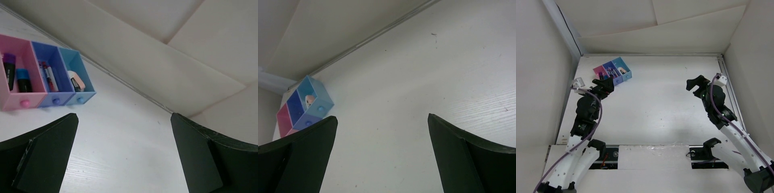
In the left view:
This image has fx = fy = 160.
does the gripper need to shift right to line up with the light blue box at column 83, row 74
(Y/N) N
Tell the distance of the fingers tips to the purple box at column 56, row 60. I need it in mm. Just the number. 406
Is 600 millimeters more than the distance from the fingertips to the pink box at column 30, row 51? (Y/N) Y
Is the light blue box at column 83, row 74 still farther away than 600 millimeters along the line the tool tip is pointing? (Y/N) N
